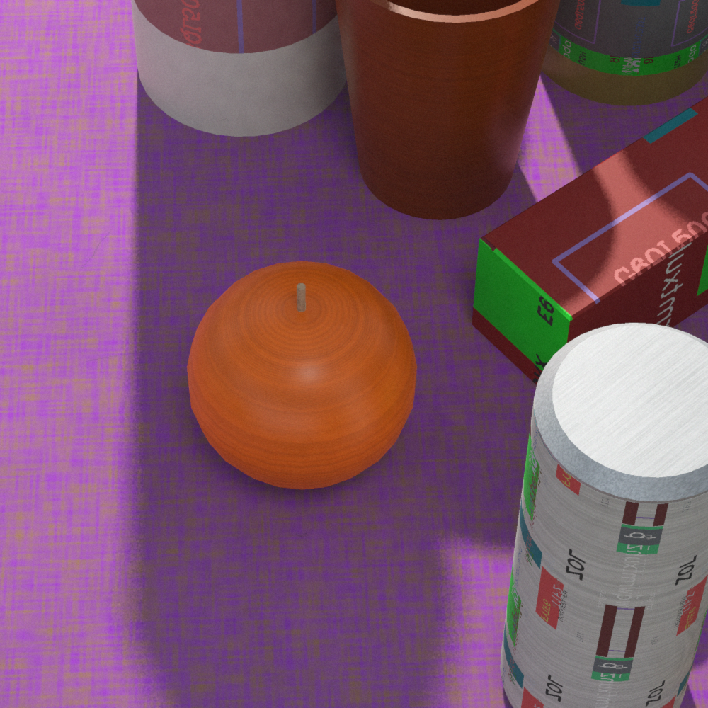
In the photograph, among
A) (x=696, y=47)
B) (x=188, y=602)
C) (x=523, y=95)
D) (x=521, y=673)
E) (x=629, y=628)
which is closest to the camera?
(x=629, y=628)

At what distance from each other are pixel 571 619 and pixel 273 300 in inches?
5.34

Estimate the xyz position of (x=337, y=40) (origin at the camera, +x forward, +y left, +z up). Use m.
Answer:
(0.743, 0.006, 0.107)

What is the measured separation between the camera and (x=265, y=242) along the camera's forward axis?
724mm

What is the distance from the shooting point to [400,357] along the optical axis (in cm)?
63.4

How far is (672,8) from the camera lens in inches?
28.70

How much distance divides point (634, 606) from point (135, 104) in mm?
303

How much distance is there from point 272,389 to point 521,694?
0.362 feet

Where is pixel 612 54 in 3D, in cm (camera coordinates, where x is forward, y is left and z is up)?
(74.5, -8.9, 10.2)

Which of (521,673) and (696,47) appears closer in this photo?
(521,673)

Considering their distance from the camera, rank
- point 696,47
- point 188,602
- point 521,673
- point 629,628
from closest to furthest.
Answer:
point 629,628 → point 521,673 → point 188,602 → point 696,47

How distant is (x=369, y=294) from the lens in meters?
0.638

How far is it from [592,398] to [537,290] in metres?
0.141

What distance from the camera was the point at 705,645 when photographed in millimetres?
632

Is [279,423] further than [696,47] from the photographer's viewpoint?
No

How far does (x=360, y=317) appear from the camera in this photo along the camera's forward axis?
2.062ft

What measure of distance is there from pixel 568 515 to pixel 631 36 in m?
0.263

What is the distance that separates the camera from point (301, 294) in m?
0.618

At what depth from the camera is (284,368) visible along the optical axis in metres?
0.618

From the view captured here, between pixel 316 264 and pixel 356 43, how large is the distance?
3.00 inches

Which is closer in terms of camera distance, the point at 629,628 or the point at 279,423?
the point at 629,628

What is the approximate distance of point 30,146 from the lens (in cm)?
74.9

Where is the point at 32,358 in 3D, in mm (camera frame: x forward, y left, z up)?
(693, 102, -1)
